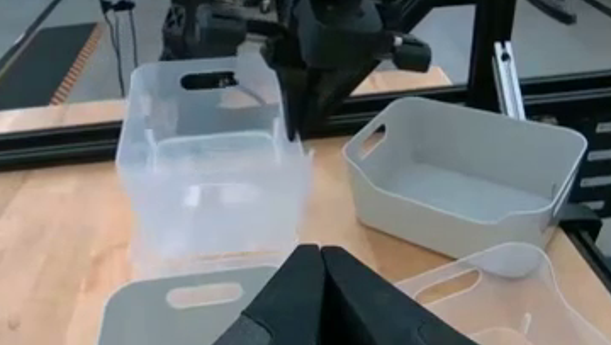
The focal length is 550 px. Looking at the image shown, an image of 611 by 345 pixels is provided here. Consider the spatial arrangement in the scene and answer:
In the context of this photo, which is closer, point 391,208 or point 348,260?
point 348,260

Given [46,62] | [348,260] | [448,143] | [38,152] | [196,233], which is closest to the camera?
[348,260]

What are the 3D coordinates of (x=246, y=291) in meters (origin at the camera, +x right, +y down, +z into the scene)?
(-0.045, 0.090, 0.415)

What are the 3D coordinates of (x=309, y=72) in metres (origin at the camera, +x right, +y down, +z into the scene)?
(0.002, -0.077, 0.427)

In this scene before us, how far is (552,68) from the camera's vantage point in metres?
2.674

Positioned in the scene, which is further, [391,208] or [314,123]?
[391,208]

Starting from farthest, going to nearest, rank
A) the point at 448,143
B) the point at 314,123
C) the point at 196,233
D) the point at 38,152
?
the point at 38,152 → the point at 448,143 → the point at 196,233 → the point at 314,123

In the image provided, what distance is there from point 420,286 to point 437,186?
14.4 cm

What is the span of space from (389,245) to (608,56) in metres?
2.675

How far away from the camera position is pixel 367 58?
381 millimetres

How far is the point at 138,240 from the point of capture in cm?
55.5

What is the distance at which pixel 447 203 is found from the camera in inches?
22.84

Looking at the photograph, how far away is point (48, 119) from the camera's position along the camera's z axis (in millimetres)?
774

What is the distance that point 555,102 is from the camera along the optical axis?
723mm

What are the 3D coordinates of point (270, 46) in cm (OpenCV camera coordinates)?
(-2.7, -9.5, 41.9)

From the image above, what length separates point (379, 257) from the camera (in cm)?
53.0

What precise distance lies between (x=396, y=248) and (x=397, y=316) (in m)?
0.473

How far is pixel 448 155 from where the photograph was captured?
0.609 meters

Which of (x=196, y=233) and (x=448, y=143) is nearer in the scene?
(x=196, y=233)

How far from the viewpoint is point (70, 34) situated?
338.4 centimetres

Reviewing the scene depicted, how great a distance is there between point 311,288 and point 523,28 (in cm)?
335.1

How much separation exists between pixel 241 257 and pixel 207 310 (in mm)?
115

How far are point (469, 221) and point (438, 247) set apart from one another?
0.052m
